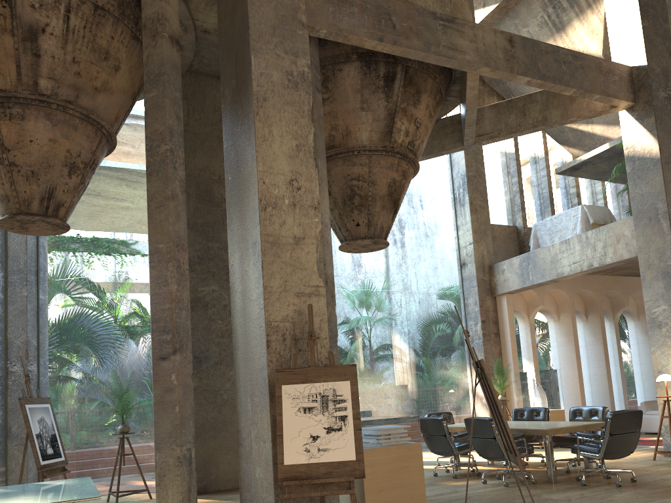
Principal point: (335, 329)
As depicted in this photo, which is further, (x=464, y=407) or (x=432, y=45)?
(x=464, y=407)

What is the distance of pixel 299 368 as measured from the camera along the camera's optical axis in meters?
4.91

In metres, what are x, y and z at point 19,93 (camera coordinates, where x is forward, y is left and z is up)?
(6.46, 3.54, 2.64)

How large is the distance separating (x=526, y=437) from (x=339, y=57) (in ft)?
20.6

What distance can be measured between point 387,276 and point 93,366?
25673 mm

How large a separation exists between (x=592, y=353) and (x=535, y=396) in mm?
33315

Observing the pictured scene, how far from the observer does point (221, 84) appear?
6459 millimetres

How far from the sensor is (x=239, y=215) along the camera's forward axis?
588 centimetres

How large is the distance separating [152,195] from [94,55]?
1.95 metres

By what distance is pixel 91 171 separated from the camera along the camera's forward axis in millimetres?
7461

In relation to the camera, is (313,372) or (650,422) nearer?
(313,372)

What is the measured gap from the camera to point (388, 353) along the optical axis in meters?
52.8

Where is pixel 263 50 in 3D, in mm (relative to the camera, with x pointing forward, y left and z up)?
(5567, 694, 2694)

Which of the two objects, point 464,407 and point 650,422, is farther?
point 464,407

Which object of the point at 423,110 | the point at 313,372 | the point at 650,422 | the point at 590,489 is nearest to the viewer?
the point at 313,372

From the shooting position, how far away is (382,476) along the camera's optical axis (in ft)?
19.4

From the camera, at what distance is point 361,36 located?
7179mm

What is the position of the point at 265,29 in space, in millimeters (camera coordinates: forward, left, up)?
(5604, 686, 2917)

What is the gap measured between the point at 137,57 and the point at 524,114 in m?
6.47

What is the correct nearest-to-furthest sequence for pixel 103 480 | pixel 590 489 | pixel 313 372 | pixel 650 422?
pixel 313 372 < pixel 590 489 < pixel 650 422 < pixel 103 480

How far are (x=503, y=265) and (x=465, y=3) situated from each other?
576 centimetres

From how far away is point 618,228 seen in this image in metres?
10.2

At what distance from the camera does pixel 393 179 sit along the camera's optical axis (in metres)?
8.84
